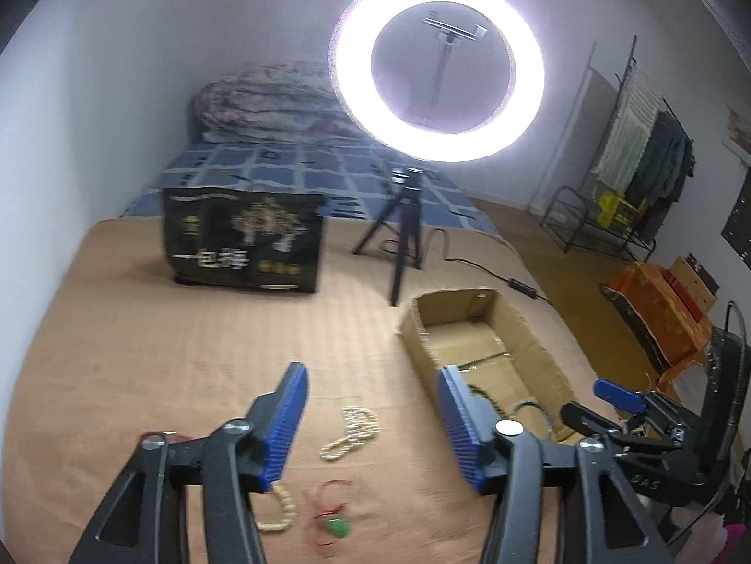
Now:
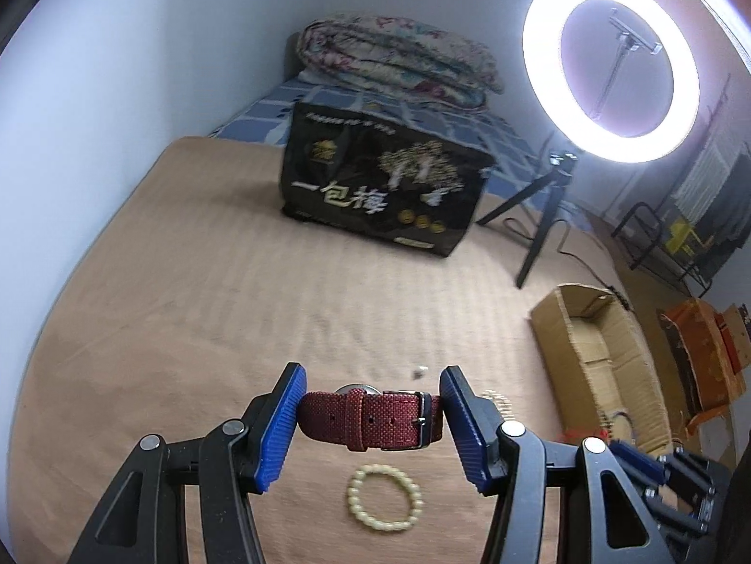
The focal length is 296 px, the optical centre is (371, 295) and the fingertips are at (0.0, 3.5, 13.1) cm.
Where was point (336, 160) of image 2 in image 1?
[201, 230]
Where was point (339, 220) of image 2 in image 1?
[216, 279]
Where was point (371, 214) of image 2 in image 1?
[238, 270]
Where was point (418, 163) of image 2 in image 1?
[261, 218]
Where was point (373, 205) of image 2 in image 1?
[238, 262]
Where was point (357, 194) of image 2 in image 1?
[223, 255]
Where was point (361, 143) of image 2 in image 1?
[213, 213]
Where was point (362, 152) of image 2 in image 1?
[218, 220]
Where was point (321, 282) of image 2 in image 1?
[202, 334]
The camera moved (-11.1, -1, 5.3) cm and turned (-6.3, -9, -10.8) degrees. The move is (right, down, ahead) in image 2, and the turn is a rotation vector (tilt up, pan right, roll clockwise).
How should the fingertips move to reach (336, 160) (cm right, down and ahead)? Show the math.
In image 1: (201, 230)
Lens distortion: too large to triangulate
Estimated depth ~ 30.9 cm
Right of the camera ~ -3.9 cm
Down from the camera ~ -15.3 cm
Offset = (right, down, depth) - fingertips = (-3.9, -15.3, 30.9) - (0.0, 3.5, 13.1) = (-3.9, -18.8, 17.8) cm
Would closing now pinch that exact spot? no
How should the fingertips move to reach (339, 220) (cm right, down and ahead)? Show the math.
In image 1: (216, 279)
Lens distortion: too large to triangulate
Estimated depth ~ 35.4 cm
Right of the camera ~ -3.8 cm
Down from the camera ~ -9.2 cm
Offset = (right, down, depth) - fingertips = (-3.8, -9.2, 35.4) - (0.0, 3.5, 13.1) = (-3.8, -12.7, 22.3) cm
Would closing now pinch that exact spot? no
